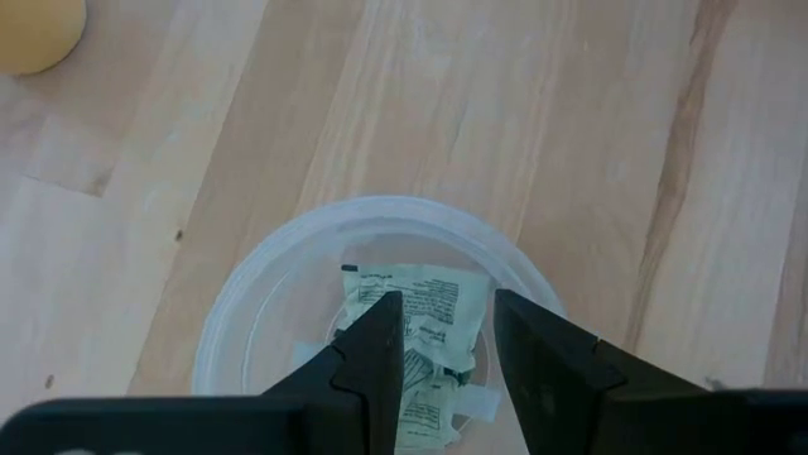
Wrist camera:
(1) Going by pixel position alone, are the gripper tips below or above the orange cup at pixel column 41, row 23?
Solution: below
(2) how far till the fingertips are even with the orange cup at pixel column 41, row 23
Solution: about 0.108 metres
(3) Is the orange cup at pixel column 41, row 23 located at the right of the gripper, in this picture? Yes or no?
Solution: no
